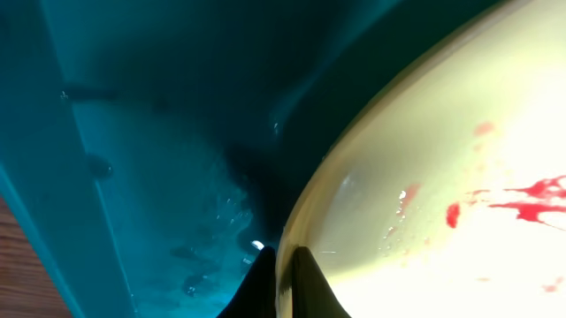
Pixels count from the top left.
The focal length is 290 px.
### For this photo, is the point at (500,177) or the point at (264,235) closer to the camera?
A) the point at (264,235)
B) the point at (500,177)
B

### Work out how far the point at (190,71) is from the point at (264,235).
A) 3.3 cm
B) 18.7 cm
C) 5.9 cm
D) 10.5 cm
C

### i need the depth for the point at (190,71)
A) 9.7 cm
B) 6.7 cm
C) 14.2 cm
B

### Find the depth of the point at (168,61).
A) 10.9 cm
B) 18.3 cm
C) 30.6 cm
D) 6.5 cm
D

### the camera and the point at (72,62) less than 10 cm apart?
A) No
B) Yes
B

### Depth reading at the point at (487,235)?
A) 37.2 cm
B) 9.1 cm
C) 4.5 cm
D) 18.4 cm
B

